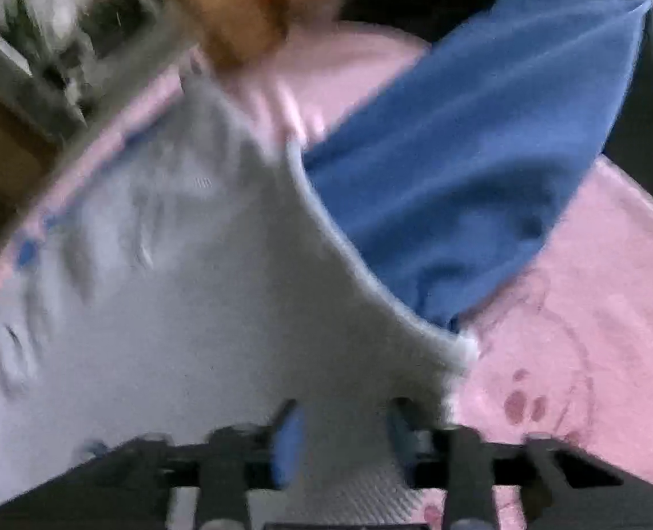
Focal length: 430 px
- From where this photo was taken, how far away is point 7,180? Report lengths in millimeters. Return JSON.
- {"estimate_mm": 1814}
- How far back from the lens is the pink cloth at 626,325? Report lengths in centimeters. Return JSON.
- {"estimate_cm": 13.9}
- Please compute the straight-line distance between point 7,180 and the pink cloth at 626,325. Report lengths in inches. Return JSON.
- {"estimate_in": 100.7}
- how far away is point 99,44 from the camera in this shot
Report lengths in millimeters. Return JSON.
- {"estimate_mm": 1769}
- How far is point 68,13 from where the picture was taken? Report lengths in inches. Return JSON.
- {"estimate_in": 63.1}
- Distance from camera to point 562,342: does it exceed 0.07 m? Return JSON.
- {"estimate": true}
